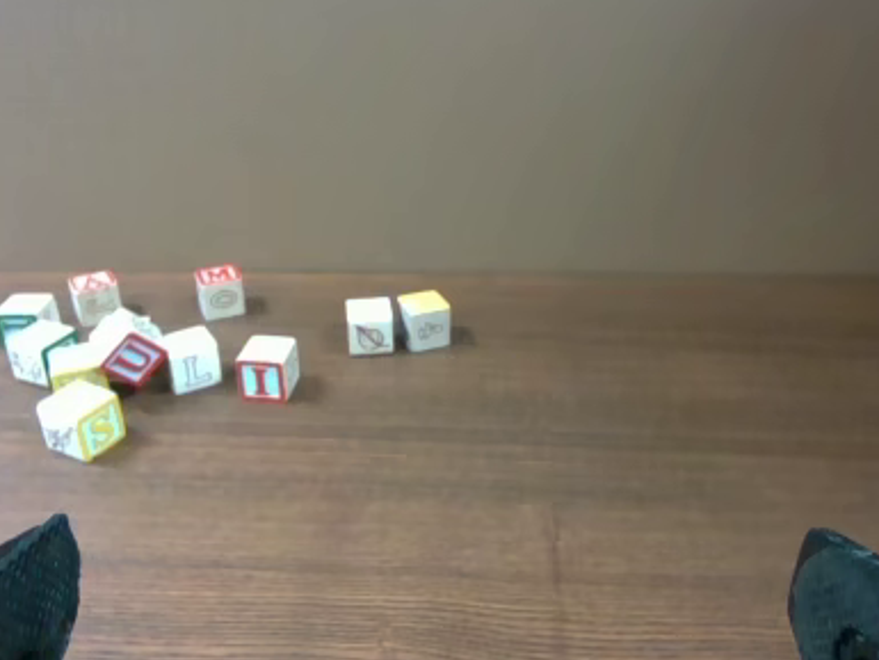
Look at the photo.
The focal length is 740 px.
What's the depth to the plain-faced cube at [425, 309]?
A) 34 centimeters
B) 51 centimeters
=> B) 51 centimeters
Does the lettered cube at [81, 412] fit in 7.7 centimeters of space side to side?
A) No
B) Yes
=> B) Yes
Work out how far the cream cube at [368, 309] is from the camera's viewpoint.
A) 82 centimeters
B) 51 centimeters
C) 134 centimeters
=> B) 51 centimeters
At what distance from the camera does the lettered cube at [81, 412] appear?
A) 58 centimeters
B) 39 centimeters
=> B) 39 centimeters
